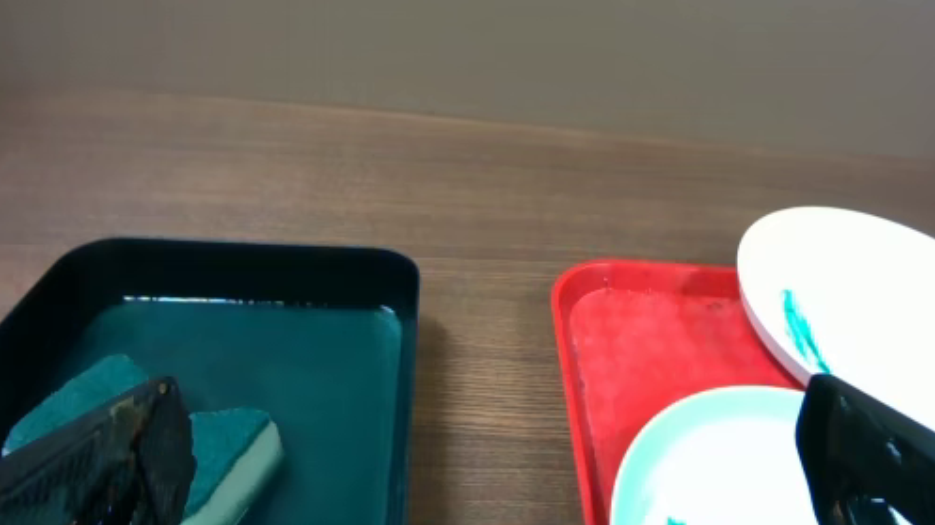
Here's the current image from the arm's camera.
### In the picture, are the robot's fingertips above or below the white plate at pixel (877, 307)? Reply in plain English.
In the picture, the robot's fingertips are below the white plate at pixel (877, 307).

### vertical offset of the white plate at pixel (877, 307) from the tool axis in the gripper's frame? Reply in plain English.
The up/down offset of the white plate at pixel (877, 307) from the tool axis, in the end effector's frame, is 169mm down.

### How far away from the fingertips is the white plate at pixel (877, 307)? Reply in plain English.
The straight-line distance between the gripper tips and the white plate at pixel (877, 307) is 393mm.

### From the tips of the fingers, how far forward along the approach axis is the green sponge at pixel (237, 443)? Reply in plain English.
The approach depth from the fingertips to the green sponge at pixel (237, 443) is about 101mm.

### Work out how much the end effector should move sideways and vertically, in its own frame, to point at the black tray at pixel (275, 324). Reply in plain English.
The sideways and vertical offset from the gripper's axis to the black tray at pixel (275, 324) is 121mm to the left and 139mm down.

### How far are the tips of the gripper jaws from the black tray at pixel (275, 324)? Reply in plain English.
The separation between the fingertips and the black tray measures 270mm.

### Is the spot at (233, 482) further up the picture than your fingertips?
No.

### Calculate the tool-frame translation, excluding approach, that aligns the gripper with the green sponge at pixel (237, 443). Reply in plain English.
To point right at the green sponge at pixel (237, 443), I need to shift 102mm to the left and 122mm down.

